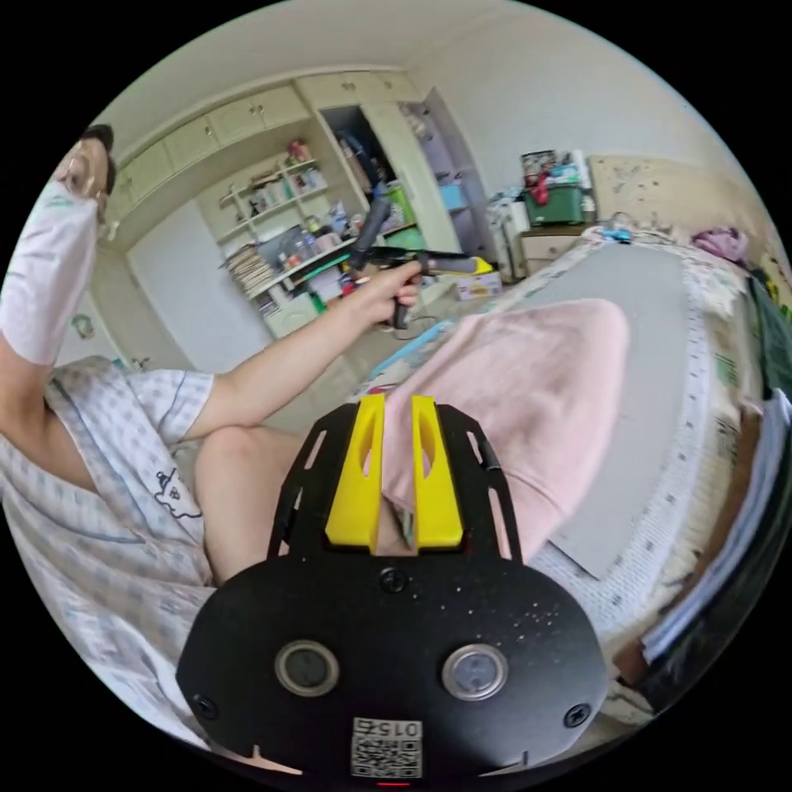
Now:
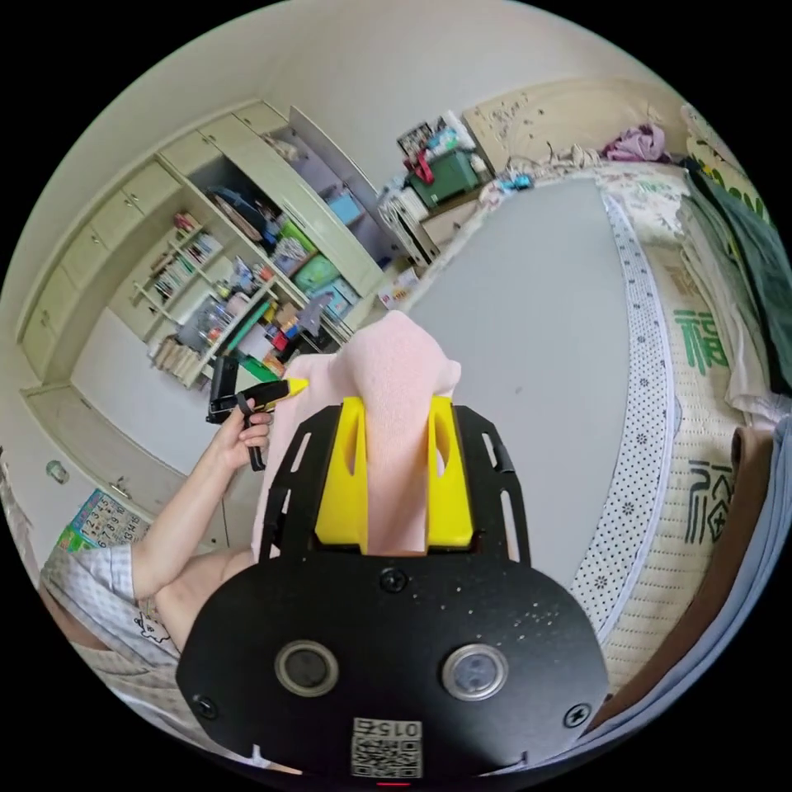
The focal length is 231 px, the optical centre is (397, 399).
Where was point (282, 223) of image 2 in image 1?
[392, 187]
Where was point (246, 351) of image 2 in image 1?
[315, 287]
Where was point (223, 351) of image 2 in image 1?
[297, 279]
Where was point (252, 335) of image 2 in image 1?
[327, 275]
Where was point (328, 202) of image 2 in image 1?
[439, 185]
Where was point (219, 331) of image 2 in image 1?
[299, 260]
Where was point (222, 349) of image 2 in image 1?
[296, 276]
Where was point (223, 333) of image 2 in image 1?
[302, 263]
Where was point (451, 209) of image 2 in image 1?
[552, 234]
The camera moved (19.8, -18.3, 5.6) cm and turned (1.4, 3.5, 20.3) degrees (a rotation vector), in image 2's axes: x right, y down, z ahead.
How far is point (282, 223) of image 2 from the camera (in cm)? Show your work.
Match in image 1: (392, 187)
Lens distortion: too large to triangulate
Depth by eye ≈ 145.9 cm
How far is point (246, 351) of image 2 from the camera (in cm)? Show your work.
Match in image 1: (315, 287)
Lens distortion: too large to triangulate
Depth by eye ≈ 169.1 cm
